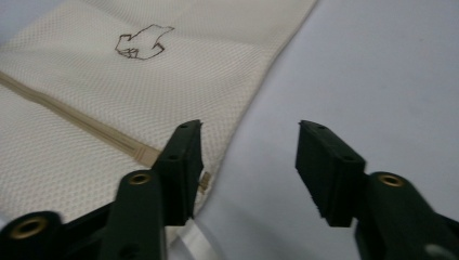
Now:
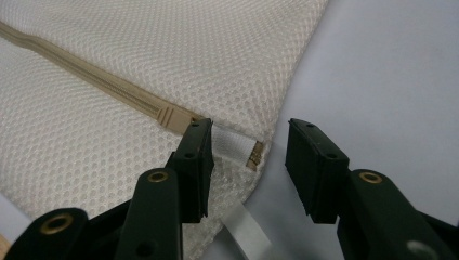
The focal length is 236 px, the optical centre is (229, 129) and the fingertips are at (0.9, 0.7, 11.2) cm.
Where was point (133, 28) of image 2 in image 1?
[121, 89]
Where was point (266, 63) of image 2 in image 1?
[216, 118]
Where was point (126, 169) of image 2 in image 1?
[106, 193]
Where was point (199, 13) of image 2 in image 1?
[171, 78]
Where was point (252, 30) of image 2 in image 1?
[209, 93]
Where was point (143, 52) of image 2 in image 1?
[127, 107]
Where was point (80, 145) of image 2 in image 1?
[73, 176]
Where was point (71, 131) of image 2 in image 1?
[67, 165]
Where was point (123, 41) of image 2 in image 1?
[113, 99]
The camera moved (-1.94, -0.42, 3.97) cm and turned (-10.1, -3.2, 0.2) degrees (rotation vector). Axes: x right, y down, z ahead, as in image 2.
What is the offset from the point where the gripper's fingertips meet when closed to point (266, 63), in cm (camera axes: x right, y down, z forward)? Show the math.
Same point in image 1: (216, 118)
Lens distortion: small
Without the rotation = (216, 118) rotated by (10.1, 3.2, -0.2) degrees = (229, 76)
Shift in x = 229 - 266 = -37 px
Pixels from centre = 229 - 229 = 0 px
Depth = (focal length × move right - pixels from centre × move ahead) / shift = (236 × (-1.94) - 0 × 3.97) / (-37) = (-457.84 - 0) / (-37) = -457.84 / (-37) = 12.4 cm
Right of the camera = (x - centre x) × depth / focal length = (266 - 229) × 12.4 / 236 = 1.9 cm
Down from the camera = (y - centre y) × depth / focal length = (63 - 129) × 12.4 / 236 = -3.5 cm
From the fingertips = (right, down, depth) - fingertips = (1.9, -3.5, 12.4) - (0.9, 0.7, 11.2) = (1.0, -4.2, 1.2) cm
Is that point where the fingertips would close? no
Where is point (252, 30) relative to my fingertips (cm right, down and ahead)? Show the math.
Same point in image 1: (209, 93)
Lens distortion: small
Without the rotation = (209, 93) rotated by (10.1, 3.2, -0.2) degrees = (221, 49)
Shift in x = 221 - 252 = -31 px
Pixels from centre = 221 - 229 = -8 px
Depth = (focal length × move right - pixels from centre × move ahead) / shift = (236 × (-1.94) - (-8) × 3.97) / (-31) = (-457.84 - (-31.76)) / (-31) = -426.08 / (-31) = 13.7 cm
Right of the camera = (x - centre x) × depth / focal length = (252 - 229) × 13.7 / 236 = 1.3 cm
Down from the camera = (y - centre y) × depth / focal length = (30 - 129) × 13.7 / 236 = -5.7 cm
From the fingertips = (right, down, depth) - fingertips = (1.3, -5.7, 13.7) - (0.9, 0.7, 11.2) = (0.4, -6.4, 2.5) cm
Is that point where the fingertips would close? no
